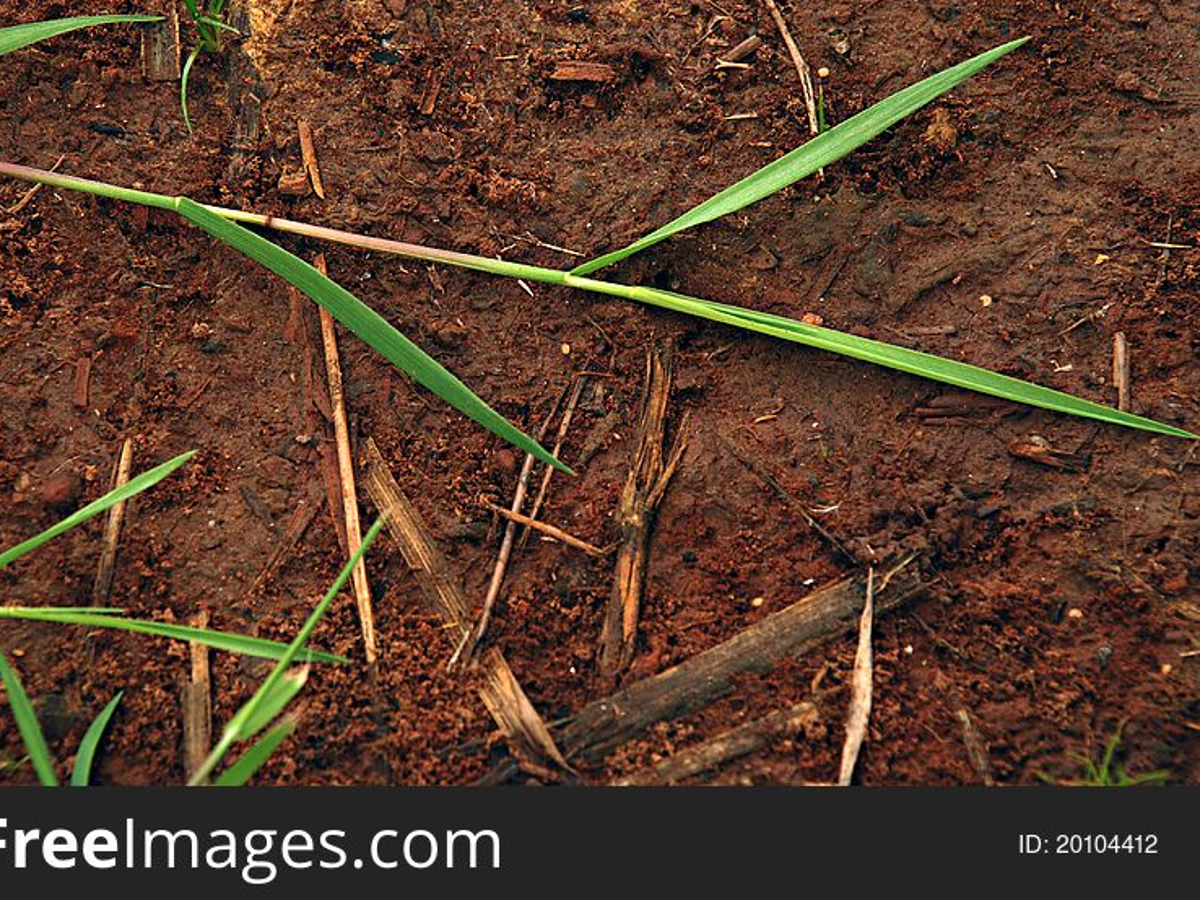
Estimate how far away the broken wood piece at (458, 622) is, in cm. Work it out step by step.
Endpoints: (361, 455), (549, 765)
Actual size ≈ 7.7 cm
Apparent size = √((549 - 361)² + (765 - 455)²) = 363 px
Focal length ≈ 2690 px
Depth = focal length · actual size / apparent size = 2690 · 7.7 / 363 = 57.1 cm
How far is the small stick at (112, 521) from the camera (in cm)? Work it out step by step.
Endpoints: (130, 438), (99, 606)
Actual size ≈ 3.6 cm
Apparent size = √((130 - 99)² + (606 - 438)²) = 171 px
Depth = focal length · actual size / apparent size = 2690 · 3.6 / 171 = 56.6 cm
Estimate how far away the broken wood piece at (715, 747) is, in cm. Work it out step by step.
Endpoints: (614, 785), (833, 692)
Actual size ≈ 5.0 cm
Apparent size = √((833 - 614)² + (785 - 692)²) = 238 px
Depth = focal length · actual size / apparent size = 2690 · 5.0 / 238 = 56.5 cm
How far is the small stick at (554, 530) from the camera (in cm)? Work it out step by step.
Endpoints: (484, 507), (610, 554)
Actual size ≈ 2.9 cm
Apparent size = √((610 - 484)² + (554 - 507)²) = 134 px
Depth = focal length · actual size / apparent size = 2690 · 2.9 / 134 = 58.2 cm
